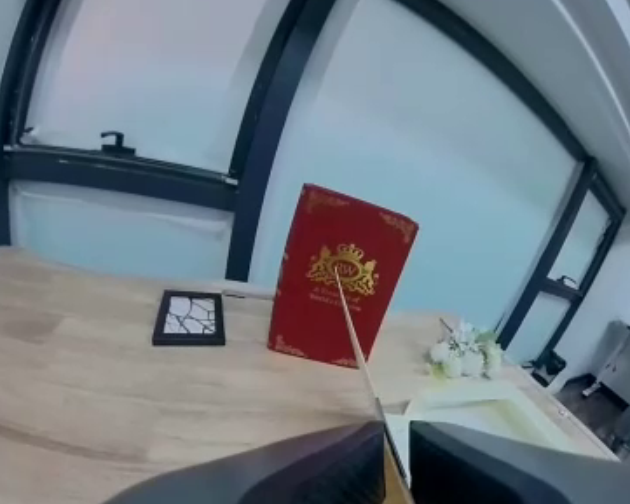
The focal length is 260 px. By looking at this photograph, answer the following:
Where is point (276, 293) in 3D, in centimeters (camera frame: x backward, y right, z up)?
(-41.9, -6.1, -6.4)

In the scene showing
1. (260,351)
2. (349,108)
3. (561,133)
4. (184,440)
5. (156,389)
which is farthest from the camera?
(561,133)

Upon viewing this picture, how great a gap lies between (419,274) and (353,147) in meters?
0.626

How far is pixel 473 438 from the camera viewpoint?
0.068 m

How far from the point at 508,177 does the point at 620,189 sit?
44.84 inches

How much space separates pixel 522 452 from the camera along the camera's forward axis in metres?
0.048

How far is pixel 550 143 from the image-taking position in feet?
3.391

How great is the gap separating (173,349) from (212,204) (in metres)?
0.563

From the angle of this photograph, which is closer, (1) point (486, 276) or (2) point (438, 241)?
(2) point (438, 241)

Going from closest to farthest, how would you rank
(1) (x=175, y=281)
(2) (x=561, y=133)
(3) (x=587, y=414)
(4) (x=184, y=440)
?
1. (4) (x=184, y=440)
2. (1) (x=175, y=281)
3. (2) (x=561, y=133)
4. (3) (x=587, y=414)

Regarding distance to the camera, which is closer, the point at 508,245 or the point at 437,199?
the point at 437,199

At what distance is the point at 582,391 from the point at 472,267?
2.238 metres

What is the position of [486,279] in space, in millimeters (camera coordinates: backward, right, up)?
(-1243, 929, -134)

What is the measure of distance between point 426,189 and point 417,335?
2.172ft

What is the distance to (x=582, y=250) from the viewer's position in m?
1.353

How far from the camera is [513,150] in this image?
3.333 feet

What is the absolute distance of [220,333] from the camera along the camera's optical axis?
0.436 meters

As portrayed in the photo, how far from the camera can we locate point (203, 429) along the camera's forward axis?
10.64 inches

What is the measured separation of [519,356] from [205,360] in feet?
7.416

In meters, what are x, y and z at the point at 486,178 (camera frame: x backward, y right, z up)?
(-1.038, 0.754, 0.368)

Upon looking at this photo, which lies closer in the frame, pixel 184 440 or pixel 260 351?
pixel 184 440

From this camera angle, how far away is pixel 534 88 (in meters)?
0.885

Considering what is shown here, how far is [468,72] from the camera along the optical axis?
87.0 centimetres
